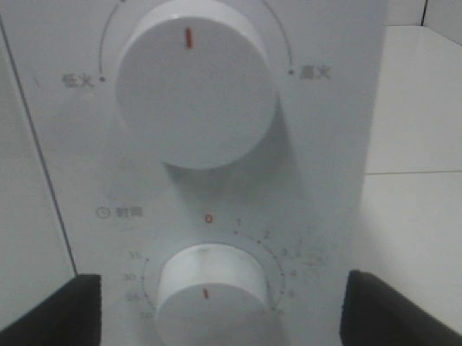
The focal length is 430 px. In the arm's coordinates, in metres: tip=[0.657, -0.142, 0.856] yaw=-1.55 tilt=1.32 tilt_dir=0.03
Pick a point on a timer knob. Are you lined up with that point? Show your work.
Timer knob: at (209, 290)
Spot straight below the gripper: below the picture
Offset right in the picture ≈ -0.004 m
Offset up in the picture ≈ 0.007 m
Picture right, in the arm's axes = (cos(yaw), sin(yaw)) = (cos(-1.55), sin(-1.55)) = (0.021, -1.000)
Picture up, in the arm's axes = (-sin(yaw), cos(yaw)) = (1.000, 0.021)
Move = offset right × picture right + offset up × picture up = -0.004 × (0.021, -1.000) + 0.007 × (1.000, 0.021) = (0.007, 0.004) m
Goal = tip + move = (0.657, -0.142) + (0.007, 0.004) = (0.664, -0.138) m
Distance to move = √(0.007² + 0.004²) = 0.008 m
Lined up (within 0.02 m)? 0.008 < 0.02, so yes
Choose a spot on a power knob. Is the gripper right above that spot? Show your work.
Power knob: at (197, 87)
Spot straight below the gripper: below the picture
Offset right in the picture ≈ -0.006 m
Offset up in the picture ≈ 0.011 m
Picture right, in the arm's axes = (cos(yaw), sin(yaw)) = (cos(-1.55), sin(-1.55)) = (0.021, -1.000)
Picture up, in the arm's axes = (-sin(yaw), cos(yaw)) = (1.000, 0.021)
Move = offset right × picture right + offset up × picture up = -0.006 × (0.021, -1.000) + 0.011 × (1.000, 0.021) = (0.011, 0.006) m
Goal = tip + move = (0.657, -0.142) + (0.011, 0.006) = (0.668, -0.136) m
Distance to move = √(0.011² + 0.006²) = 0.013 m
Lined up (within 0.02 m)? 0.013 < 0.02, so yes
